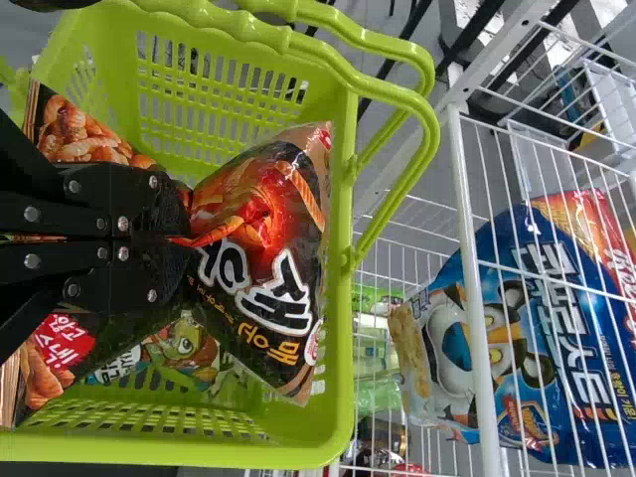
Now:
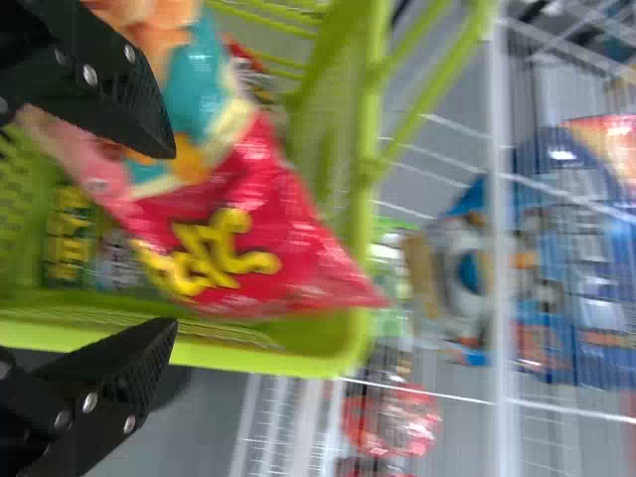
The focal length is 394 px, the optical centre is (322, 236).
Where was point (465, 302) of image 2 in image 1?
[454, 378]
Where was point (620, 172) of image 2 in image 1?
[592, 245]
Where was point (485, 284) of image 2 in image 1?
[472, 359]
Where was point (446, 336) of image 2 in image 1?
[438, 413]
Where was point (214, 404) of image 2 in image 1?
out of view
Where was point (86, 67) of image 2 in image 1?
moved
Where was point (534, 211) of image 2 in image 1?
[513, 284]
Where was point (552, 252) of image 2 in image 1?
[535, 325]
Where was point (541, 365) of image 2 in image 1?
[538, 442]
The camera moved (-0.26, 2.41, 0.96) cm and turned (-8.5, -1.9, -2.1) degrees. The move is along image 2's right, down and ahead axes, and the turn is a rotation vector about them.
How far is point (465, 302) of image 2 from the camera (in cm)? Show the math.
Match in image 1: (454, 378)
Lens distortion: small
With the camera's turn undone = (454, 378) rotated by (8.5, 1.9, 2.1) degrees = (459, 321)
Shift in y = 321 - 302 = 19 px
Pixels from centre = 321 - 236 = 85 px
Depth = (focal length * move down - pixels from centre * move ahead) / shift = (394 * 2.41 - 85 * 0.96) / 19 = (949.54 - 81.6) / 19 = 867.94 / 19 = 45.7 cm
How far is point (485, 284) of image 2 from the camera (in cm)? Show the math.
Match in image 1: (472, 359)
Lens distortion: small
With the camera's turn undone = (472, 359) rotated by (8.5, 1.9, 2.1) degrees = (478, 304)
Shift in y = 304 - 284 = 20 px
Pixels from centre = 304 - 236 = 68 px
Depth = (focal length * move down - pixels from centre * move ahead) / shift = (394 * 2.41 - 68 * 0.96) / 20 = (949.54 - 65.28) / 20 = 884.26 / 20 = 44.2 cm
